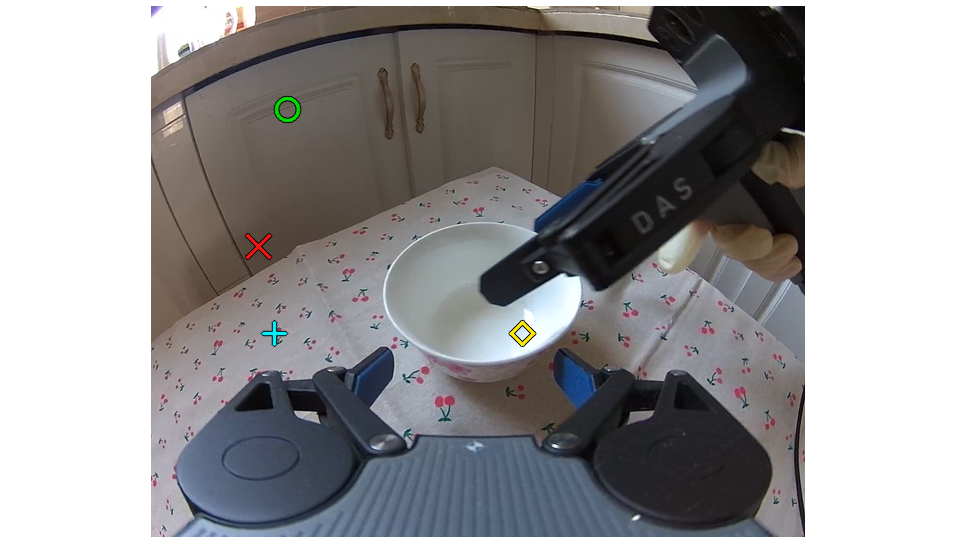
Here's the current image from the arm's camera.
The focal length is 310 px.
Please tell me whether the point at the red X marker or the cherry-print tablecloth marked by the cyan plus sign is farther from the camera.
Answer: point at the red X marker
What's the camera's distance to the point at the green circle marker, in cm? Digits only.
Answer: 37.0
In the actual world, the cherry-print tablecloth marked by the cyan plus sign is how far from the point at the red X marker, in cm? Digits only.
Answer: 35.8
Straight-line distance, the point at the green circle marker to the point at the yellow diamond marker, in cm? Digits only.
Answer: 49.2
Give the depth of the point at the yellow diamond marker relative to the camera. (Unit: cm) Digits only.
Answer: 20.7
